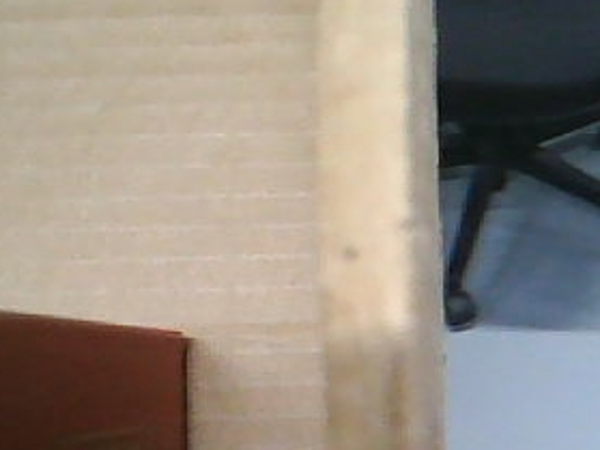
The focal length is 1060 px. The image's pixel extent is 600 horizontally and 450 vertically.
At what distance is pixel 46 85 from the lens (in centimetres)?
29.9

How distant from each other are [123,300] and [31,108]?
0.060 m

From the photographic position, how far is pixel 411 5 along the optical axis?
8.5 cm

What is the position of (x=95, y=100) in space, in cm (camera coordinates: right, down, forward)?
(-5.4, -3.3, 29.4)

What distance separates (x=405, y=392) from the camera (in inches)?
2.93

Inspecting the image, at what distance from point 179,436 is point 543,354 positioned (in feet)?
3.805

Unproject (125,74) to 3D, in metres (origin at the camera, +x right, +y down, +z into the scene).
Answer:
(-0.046, -0.040, 0.294)

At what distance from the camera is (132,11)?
0.970ft

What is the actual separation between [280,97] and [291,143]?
13 millimetres

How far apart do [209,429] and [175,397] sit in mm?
14

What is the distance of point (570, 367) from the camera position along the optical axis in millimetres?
1337

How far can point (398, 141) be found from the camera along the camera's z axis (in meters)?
0.080

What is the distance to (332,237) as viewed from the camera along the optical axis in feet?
0.253

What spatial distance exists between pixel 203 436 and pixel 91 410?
59 mm

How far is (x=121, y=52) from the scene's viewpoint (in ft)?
0.968

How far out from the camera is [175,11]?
294 mm

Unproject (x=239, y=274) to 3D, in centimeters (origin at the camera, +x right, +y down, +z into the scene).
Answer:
(-1.5, 1.3, 27.8)

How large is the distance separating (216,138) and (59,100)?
0.045 m

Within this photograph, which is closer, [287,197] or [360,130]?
[360,130]
